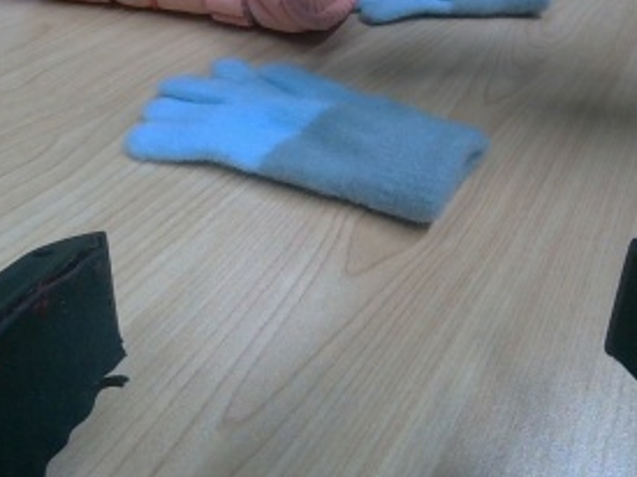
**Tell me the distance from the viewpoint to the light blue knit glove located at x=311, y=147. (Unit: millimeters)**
184 mm.

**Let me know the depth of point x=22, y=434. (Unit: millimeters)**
67 mm.

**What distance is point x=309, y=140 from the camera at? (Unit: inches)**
7.3 in.

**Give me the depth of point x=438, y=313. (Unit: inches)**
5.9 in.

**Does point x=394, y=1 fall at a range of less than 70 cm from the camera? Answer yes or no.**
Yes.

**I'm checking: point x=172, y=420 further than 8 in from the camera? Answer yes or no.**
No.

